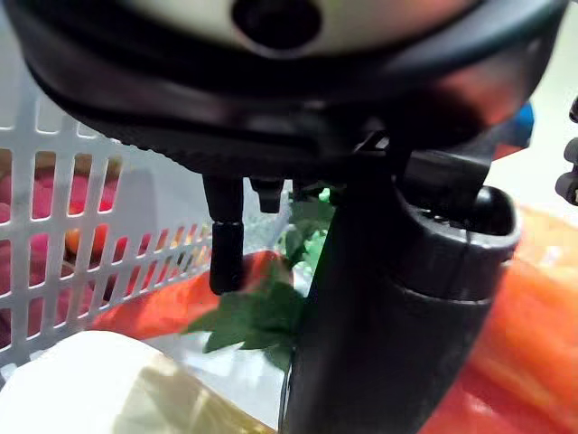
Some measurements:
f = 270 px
<question>So how far away from us is the spot at pixel 221,215 in this picture? In m, please.</question>
<answer>Around 0.134 meters.</answer>
<question>So how far away from us is the spot at pixel 220,157 in this picture? In m, please.</question>
<answer>Around 0.067 meters.</answer>
<question>So how far away from us is the spot at pixel 238,220 in this picture? In m, please.</question>
<answer>Around 0.139 meters.</answer>
<question>So how far away from us is the spot at pixel 465,329 in this picture? In m, please.</question>
<answer>Around 0.051 meters.</answer>
<question>So how far away from us is the spot at pixel 473,257 in this picture? In m, please.</question>
<answer>Around 0.046 meters.</answer>
<question>So how far away from us is the spot at pixel 317,299 in this picture? In m, please.</question>
<answer>Around 0.074 meters.</answer>
<question>i need the depth for the spot at pixel 46,107
In m, please.</question>
<answer>I'd estimate 0.121 meters.</answer>
